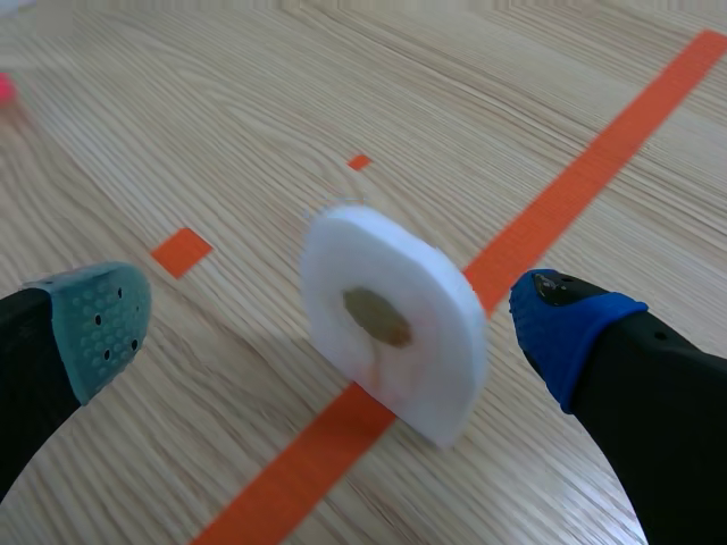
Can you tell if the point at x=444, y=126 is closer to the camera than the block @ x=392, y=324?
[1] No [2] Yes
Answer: 1
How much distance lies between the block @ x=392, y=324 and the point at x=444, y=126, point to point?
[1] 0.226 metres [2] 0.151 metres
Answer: 2
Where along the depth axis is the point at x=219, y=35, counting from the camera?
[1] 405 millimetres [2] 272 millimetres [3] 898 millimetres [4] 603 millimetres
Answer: 2
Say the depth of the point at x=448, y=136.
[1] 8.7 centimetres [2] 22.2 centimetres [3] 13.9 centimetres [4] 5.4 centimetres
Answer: 2
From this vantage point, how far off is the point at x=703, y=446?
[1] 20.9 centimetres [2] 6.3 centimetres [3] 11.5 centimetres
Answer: 2
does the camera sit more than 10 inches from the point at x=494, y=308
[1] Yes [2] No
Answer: 2
